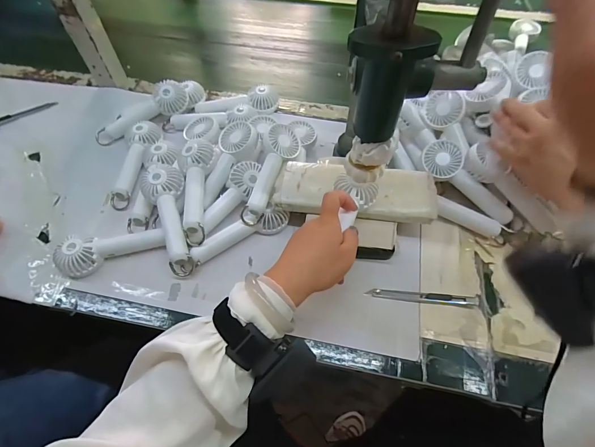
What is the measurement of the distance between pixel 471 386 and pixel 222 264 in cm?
32.8

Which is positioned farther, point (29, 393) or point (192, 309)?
point (29, 393)

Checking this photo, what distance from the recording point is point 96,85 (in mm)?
651

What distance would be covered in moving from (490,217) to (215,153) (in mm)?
402

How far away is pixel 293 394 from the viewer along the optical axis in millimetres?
981

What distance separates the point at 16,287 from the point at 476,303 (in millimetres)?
586

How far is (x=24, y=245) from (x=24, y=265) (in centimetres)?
3.0

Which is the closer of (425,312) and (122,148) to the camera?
(425,312)

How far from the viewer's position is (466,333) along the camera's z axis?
1.306 ft

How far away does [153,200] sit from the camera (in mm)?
452

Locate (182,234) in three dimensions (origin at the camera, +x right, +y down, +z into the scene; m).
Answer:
(-0.151, 0.015, 0.436)

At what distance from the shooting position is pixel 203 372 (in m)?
0.279

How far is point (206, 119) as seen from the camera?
0.544 m

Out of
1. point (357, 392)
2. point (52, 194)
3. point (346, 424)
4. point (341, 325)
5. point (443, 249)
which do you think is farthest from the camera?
point (357, 392)

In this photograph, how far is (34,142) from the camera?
570 millimetres

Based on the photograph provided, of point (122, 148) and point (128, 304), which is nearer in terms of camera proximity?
point (128, 304)

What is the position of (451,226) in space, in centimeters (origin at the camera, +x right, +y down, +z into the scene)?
(22.0, 0.4, 47.3)

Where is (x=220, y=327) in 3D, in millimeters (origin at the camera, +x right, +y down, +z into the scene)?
(-71, 96, 309)

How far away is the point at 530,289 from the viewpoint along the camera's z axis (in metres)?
0.216

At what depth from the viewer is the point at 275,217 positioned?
0.460 metres

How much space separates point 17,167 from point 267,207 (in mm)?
417

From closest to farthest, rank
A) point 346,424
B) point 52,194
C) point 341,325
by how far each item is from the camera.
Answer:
point 341,325 → point 52,194 → point 346,424

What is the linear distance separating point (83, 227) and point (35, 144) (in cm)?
23.1
